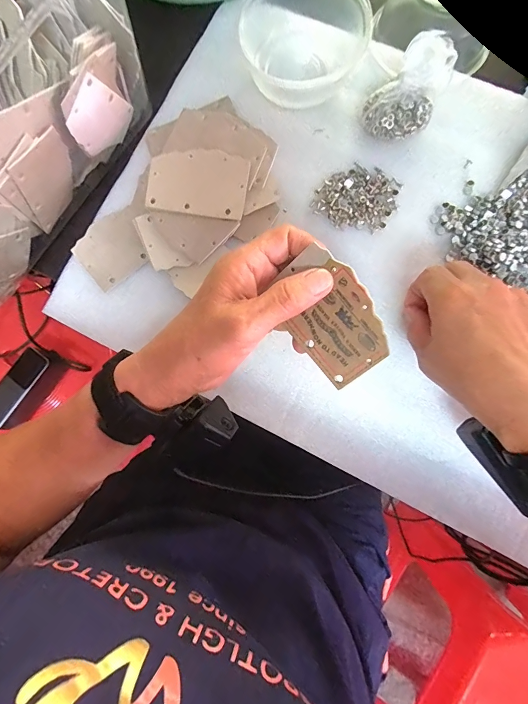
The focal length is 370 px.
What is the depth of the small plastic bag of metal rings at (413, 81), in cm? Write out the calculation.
Opposite edges: (450, 37), (374, 137)
Physical span ≈ 10.7 cm
Apparent span = √((450 − 374)² + (137 − 37)²) = 126 px
Depth = focal length × physical span / apparent span = 370 × 10.7 / 126 = 31.4 cm
